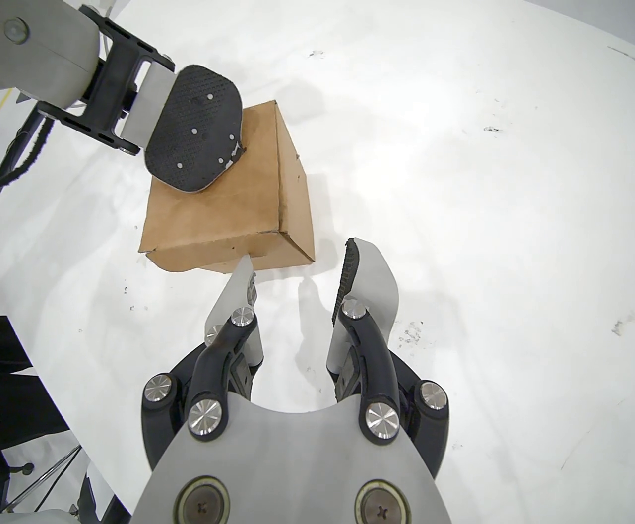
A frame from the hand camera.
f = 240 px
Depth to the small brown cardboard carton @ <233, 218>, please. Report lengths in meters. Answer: Close to 0.118 meters.
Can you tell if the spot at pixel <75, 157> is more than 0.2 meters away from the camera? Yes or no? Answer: yes
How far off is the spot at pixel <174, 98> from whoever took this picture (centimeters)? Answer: Its depth is about 11.0 centimeters.
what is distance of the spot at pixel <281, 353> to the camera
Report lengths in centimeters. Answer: Roughly 18.5 centimeters from the viewpoint.
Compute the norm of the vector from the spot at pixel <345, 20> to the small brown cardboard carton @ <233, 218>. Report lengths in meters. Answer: Approximately 0.253 meters.
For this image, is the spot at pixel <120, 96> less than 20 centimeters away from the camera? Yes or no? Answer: yes
